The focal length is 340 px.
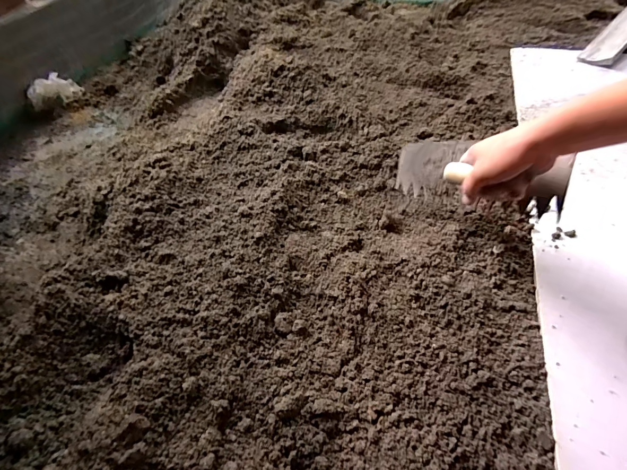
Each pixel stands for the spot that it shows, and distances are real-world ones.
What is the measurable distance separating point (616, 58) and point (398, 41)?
61.2cm

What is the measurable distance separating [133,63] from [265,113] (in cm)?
70.5

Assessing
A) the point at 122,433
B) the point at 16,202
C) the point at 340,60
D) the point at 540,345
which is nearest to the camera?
the point at 122,433

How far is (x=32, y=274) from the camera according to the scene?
679 millimetres

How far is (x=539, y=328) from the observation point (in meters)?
0.492

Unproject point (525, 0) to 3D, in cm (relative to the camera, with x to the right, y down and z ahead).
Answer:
(78.8, -87.1, 126.3)

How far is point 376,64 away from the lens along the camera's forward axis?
102.9cm

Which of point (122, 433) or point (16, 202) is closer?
point (122, 433)

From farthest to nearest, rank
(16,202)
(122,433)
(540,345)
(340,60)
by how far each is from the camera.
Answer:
(340,60) → (16,202) → (540,345) → (122,433)

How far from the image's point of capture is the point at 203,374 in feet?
1.500

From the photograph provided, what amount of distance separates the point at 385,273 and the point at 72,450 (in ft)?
1.563

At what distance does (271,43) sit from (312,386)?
1.045 m

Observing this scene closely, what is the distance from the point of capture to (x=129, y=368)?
46.9cm

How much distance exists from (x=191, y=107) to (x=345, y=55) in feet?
1.665

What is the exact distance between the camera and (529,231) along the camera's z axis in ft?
1.957

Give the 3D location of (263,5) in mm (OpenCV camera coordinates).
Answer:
(-196, -905, 1339)

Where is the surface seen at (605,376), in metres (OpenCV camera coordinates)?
(0.378, 0.184, 0.440)

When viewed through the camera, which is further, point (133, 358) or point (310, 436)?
point (133, 358)

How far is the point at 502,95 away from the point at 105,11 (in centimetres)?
145.7

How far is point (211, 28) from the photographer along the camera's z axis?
112.3cm

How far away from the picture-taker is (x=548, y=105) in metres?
0.857

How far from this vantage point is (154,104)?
3.337ft

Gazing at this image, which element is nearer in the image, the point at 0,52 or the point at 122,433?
the point at 122,433
